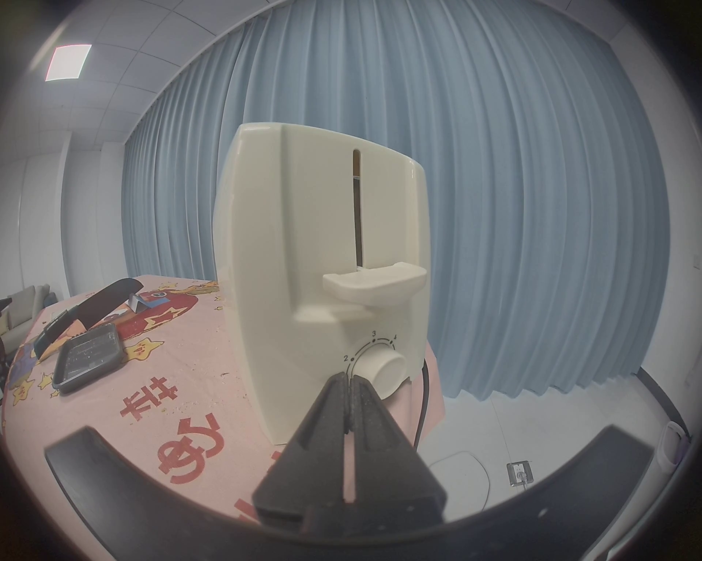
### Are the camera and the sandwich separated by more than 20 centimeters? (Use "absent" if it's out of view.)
absent

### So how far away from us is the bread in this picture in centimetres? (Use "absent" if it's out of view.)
absent

### Kindly provide the distance between the spot at pixel (504, 331) and the spot at pixel (387, 298). In centimetres, please.
101.9

### Find the lever. Give the pixel, then the depth in centimetres. (Use "absent" if it's out of view.)
(377, 281), 7.4 centimeters

### I need to know which of the spot at pixel (499, 267) and the spot at pixel (259, 303) is farther from the camera.
spot at pixel (499, 267)

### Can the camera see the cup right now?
no

### Where in the image can you see the dial? (Use "absent" if it's out of view.)
(384, 369)

